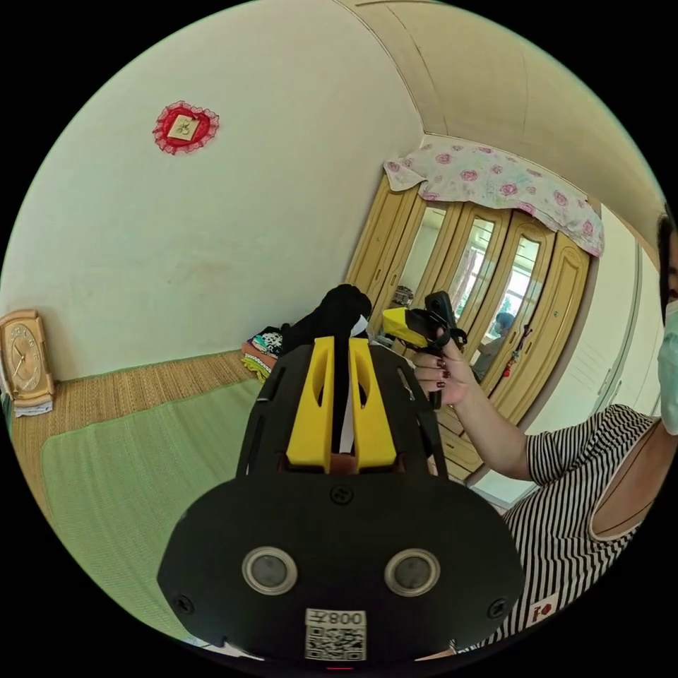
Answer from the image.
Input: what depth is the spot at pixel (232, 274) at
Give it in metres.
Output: About 1.022 metres
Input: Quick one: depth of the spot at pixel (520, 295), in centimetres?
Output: About 120.3 centimetres
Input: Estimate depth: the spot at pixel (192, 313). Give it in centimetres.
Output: About 91.5 centimetres
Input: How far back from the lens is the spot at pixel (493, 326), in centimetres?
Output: About 138.7 centimetres
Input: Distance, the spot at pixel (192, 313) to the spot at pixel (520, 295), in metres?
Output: About 2.298 metres
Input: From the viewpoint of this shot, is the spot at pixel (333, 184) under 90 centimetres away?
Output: No
